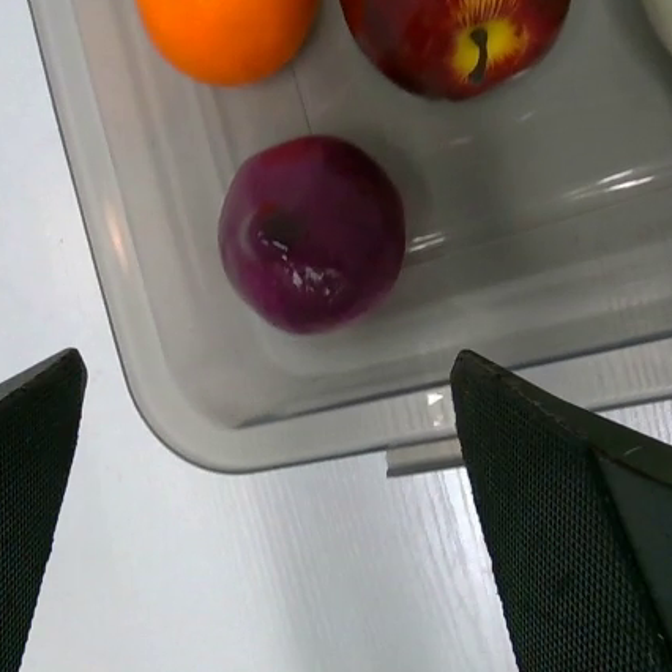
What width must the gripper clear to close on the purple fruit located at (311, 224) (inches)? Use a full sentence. Width-wise, the purple fruit located at (311, 224) comes in at 3.1 inches.
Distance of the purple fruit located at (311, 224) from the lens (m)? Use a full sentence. The purple fruit located at (311, 224) lies at roughly 0.232 meters from the camera.
